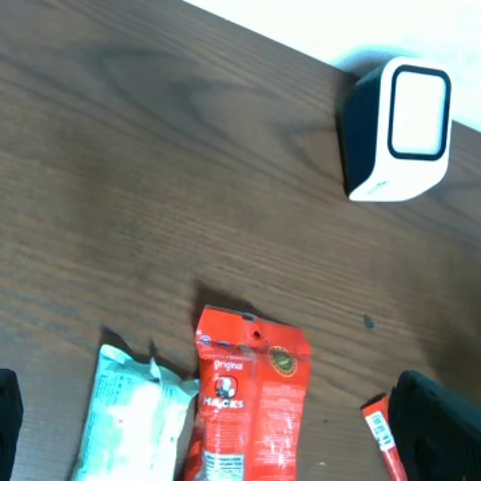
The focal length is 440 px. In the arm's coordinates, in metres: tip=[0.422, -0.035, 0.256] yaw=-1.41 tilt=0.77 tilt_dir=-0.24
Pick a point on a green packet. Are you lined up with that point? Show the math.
Green packet: pixel (140, 393)
Spot straight below the gripper: (80, 360)
Offset right in the image ≈ 0.042 m
Offset up in the image ≈ -0.022 m
Image right, in the arm's axes = (cos(yaw), sin(yaw)) = (cos(-1.41), sin(-1.41)) = (0.160, -0.987)
Image up, in the arm's axes = (-sin(yaw), cos(yaw)) = (0.987, 0.160)
Move = offset right × image right + offset up × image up = 0.042 × (0.160, -0.987) + (-0.022) × (0.987, 0.160) = (-0.015, -0.045) m
Target = tip + move = (0.422, -0.035) + (-0.015, -0.045) = (0.407, -0.080) m
Distance to move = √((-0.015)² + (-0.045)²) = 0.047 m
Lined up (within 0.02 m)? 0.047 ≥ 0.02, so no
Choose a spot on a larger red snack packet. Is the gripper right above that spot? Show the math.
Larger red snack packet: pixel (254, 349)
Spot straight below the gripper: (80, 360)
Offset right in the image ≈ 0.133 m
Offset up in the image ≈ 0.010 m
Image right, in the arm's axes = (cos(yaw), sin(yaw)) = (cos(-1.41), sin(-1.41)) = (0.160, -0.987)
Image up, in the arm's axes = (-sin(yaw), cos(yaw)) = (0.987, 0.160)
Move = offset right × image right + offset up × image up = 0.133 × (0.160, -0.987) + 0.010 × (0.987, 0.160) = (0.031, -0.130) m
Target = tip + move = (0.422, -0.035) + (0.031, -0.130) = (0.453, -0.165) m
Distance to move = √(0.031² + (-0.130)²) = 0.134 m
Lined up (within 0.02 m)? 0.134 ≥ 0.02, so no
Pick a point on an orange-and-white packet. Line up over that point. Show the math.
Orange-and-white packet: pixel (376, 409)
Spot straight below the gripper: (80, 360)
Offset right in the image ≈ 0.275 m
Offset up in the image ≈ -0.046 m
Image right, in the arm's axes = (cos(yaw), sin(yaw)) = (cos(-1.41), sin(-1.41)) = (0.160, -0.987)
Image up, in the arm's axes = (-sin(yaw), cos(yaw)) = (0.987, 0.160)
Move = offset right × image right + offset up × image up = 0.275 × (0.160, -0.987) + (-0.046) × (0.987, 0.160) = (-0.001, -0.279) m
Target = tip + move = (0.422, -0.035) + (-0.001, -0.279) = (0.421, -0.314) m
Distance to move = √((-0.001)² + (-0.279)²) = 0.279 m
Lined up already (within 0.02 m)? 0.279 ≥ 0.02, so no
